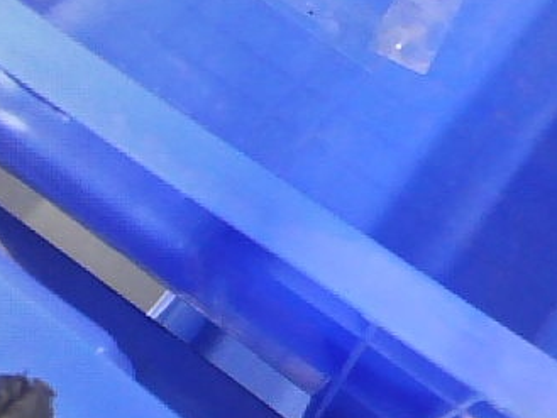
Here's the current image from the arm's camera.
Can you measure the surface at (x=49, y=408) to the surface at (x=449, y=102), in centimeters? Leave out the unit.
29.6
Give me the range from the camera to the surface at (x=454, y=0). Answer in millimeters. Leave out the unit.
396
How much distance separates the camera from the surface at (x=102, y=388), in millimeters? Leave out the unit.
173
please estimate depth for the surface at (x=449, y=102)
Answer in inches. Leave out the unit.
14.6
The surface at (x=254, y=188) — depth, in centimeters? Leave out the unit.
16.3
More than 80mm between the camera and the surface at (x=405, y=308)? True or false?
true
